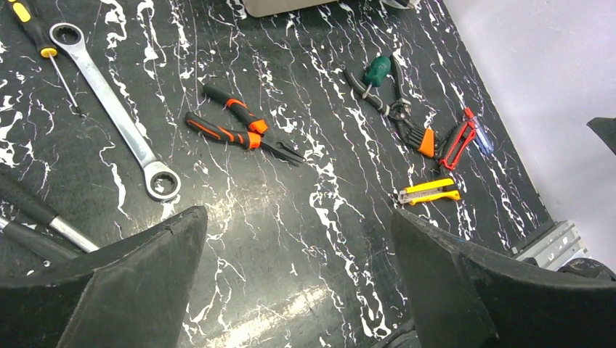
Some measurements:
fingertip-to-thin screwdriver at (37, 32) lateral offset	0.284m left.
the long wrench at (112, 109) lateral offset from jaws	0.209m left.
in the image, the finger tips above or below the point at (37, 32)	Below.
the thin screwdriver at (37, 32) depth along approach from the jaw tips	0.252m.
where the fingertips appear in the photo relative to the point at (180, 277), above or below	Above.
